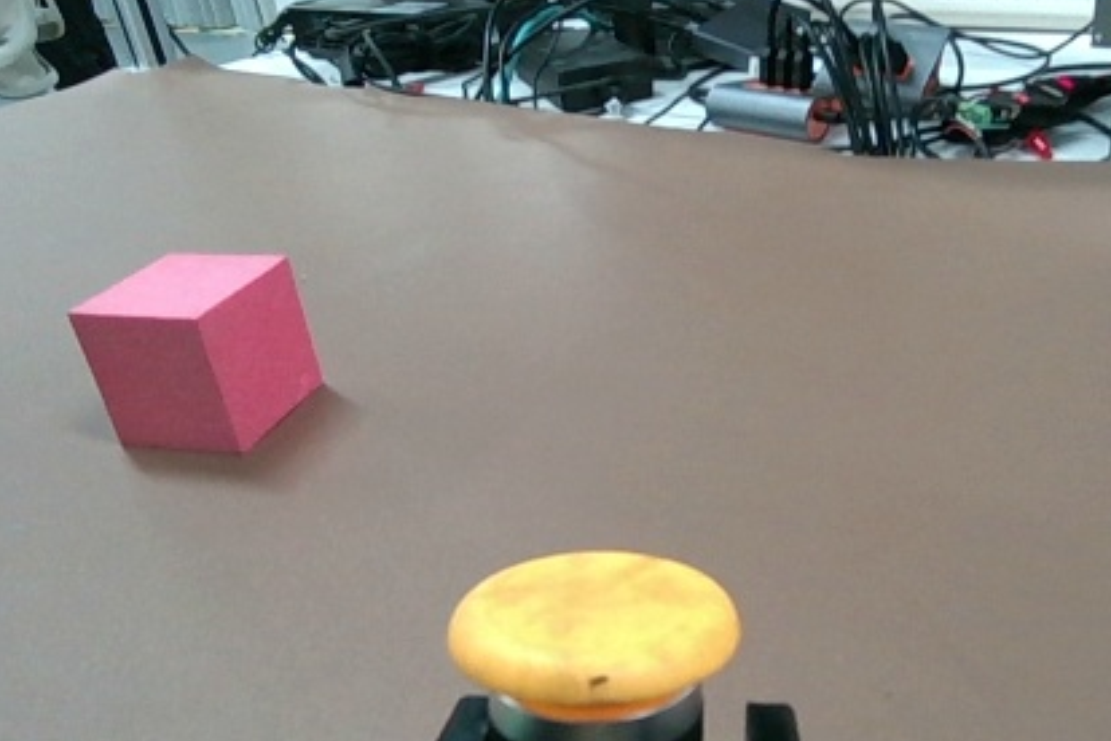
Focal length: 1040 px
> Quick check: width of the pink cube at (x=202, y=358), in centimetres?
8.0
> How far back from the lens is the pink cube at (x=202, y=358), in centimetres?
38.0
